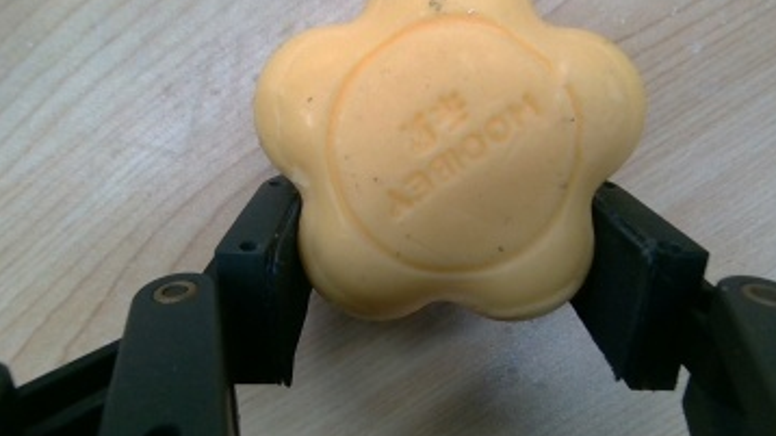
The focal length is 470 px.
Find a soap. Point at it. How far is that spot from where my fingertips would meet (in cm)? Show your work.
Where the fingertips would meet: pixel (430, 208), depth: about 11.2 cm
Soap: pixel (449, 113), depth: about 6.1 cm
Ahead = object depth - fingertip depth = 6.1 - 11.2 = -5.1 cm
Right of the fingertips: about -0.2 cm
Down from the fingertips: about -1.3 cm
Distance = sqrt(ahead^2 + right^2 + down^2) = sqrt((-5.1)^2 + (-0.2)^2 + (-1.3)^2) = 5.3 cm
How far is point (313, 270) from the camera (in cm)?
7.2
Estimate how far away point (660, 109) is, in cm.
10.5
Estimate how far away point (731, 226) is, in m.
0.11
